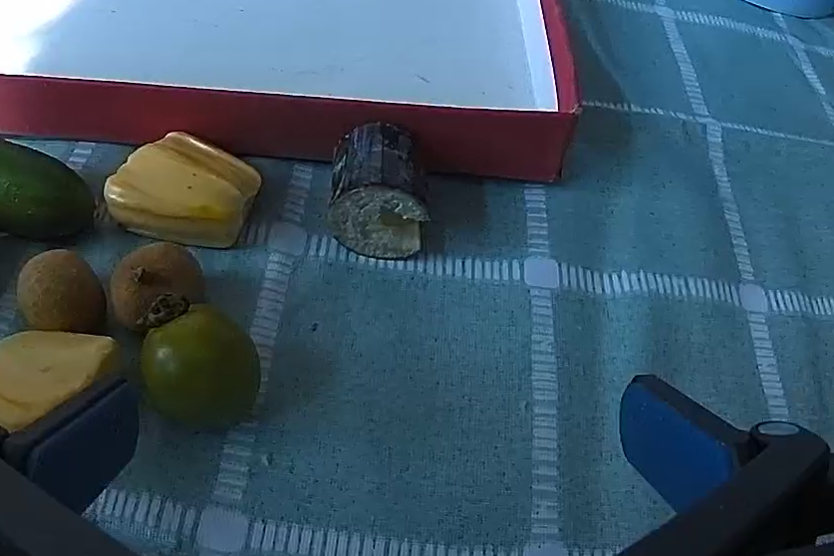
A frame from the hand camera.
<question>Is the 7 cm opening of the gripper wide enough for the green tomato at (201, 361)? (yes/no)</question>
<answer>yes</answer>
<question>In camera terms, the target is the green tomato at (201, 361): what left/right, up/down and forward/back move should the whole cucumber at (2, 185) make to get there? In cm, please.</question>
<answer>8.1 to the right / 4.8 down / 3.9 back</answer>
